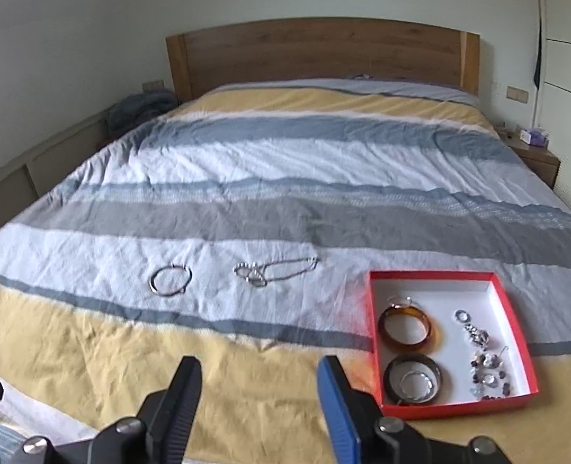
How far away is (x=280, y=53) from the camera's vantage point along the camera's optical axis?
1.696 meters

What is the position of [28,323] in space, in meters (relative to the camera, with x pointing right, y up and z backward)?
(-0.430, -0.139, -0.405)

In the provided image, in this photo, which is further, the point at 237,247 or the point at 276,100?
the point at 276,100

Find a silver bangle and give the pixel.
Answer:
[170, 280]

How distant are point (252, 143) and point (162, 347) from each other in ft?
2.659

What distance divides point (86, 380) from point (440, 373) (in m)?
0.451

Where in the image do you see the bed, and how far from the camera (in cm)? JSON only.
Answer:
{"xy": [317, 177], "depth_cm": 78.4}

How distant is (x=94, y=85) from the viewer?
166.8cm

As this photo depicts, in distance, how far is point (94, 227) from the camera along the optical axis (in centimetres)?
66.1

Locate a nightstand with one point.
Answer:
(534, 155)

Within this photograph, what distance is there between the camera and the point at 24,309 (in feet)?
1.417

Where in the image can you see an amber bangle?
(406, 326)

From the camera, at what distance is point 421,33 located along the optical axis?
1.481 meters

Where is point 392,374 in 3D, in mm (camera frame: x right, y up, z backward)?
(129, -162, -342)

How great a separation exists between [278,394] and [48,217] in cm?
78.9

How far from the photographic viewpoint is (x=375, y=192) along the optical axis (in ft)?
2.335

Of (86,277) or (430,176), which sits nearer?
(86,277)

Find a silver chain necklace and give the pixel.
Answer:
(274, 269)

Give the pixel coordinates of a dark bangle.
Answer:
(412, 379)

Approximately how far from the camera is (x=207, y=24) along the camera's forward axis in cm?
166.4

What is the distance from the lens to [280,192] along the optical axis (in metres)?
0.716

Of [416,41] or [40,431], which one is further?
[416,41]

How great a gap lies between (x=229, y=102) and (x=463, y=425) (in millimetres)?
1554
